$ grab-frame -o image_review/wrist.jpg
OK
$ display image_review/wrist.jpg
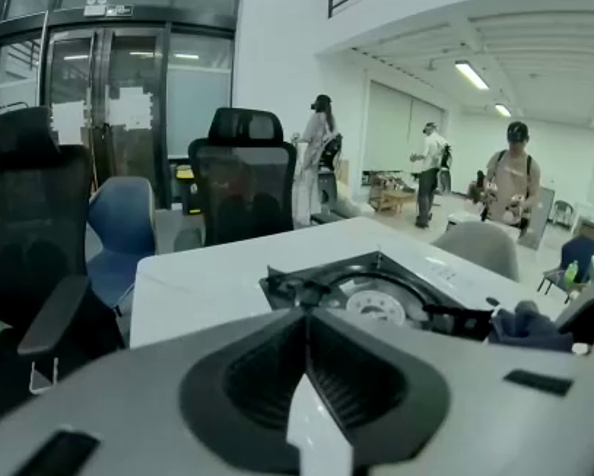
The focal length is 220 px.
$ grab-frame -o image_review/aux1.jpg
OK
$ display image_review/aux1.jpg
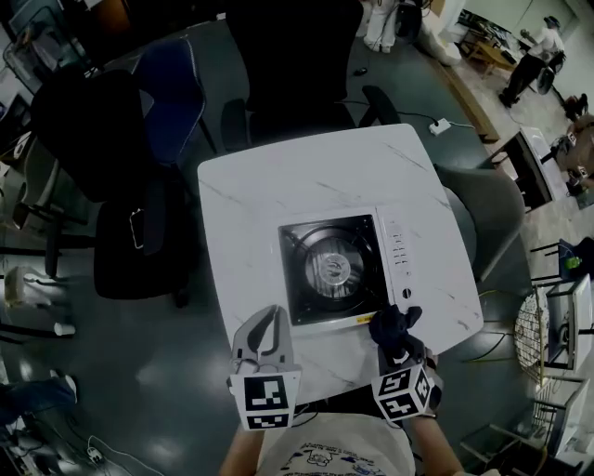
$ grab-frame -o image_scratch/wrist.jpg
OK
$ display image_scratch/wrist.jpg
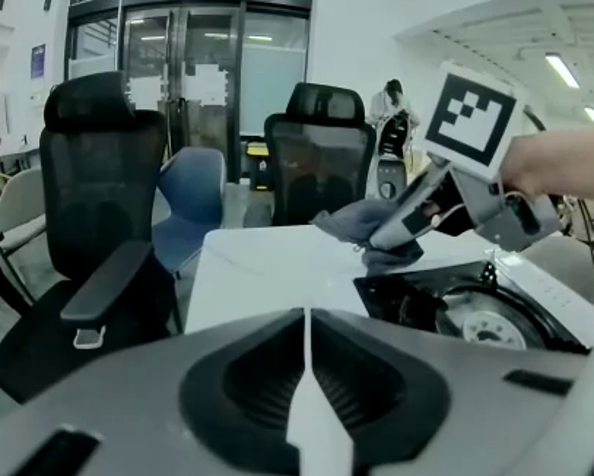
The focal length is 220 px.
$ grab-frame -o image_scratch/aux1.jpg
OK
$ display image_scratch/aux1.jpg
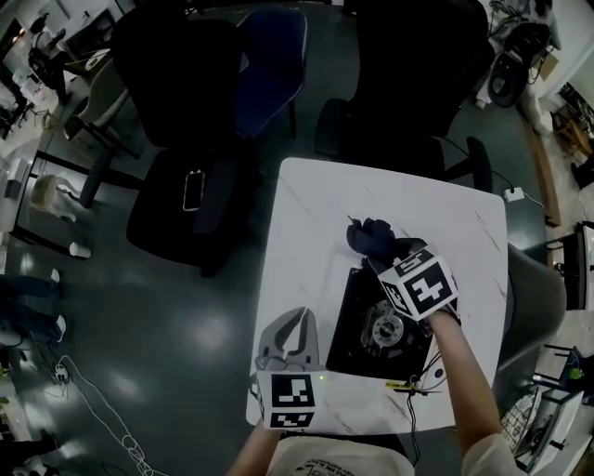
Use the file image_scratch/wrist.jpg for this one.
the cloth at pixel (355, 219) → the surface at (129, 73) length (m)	3.6
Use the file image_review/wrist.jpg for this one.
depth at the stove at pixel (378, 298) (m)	0.3
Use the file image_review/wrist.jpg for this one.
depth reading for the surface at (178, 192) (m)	2.8
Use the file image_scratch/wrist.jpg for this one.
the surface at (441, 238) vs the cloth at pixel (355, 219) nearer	cloth at pixel (355, 219)
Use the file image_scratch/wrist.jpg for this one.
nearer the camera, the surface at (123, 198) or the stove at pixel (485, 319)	stove at pixel (485, 319)
